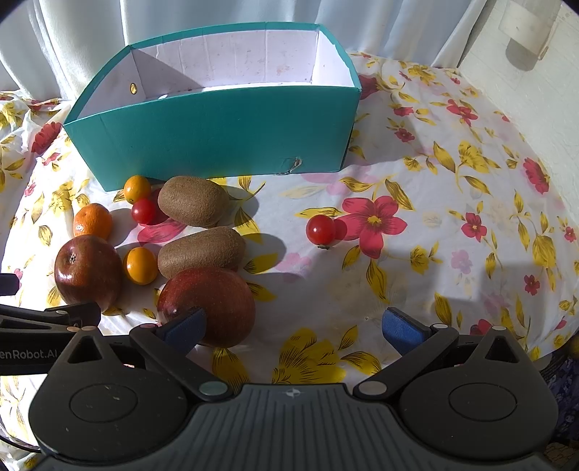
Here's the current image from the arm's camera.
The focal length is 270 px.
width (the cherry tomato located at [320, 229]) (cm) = 2.7
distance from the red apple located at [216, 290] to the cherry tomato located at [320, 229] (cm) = 10.8
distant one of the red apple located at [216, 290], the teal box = teal box
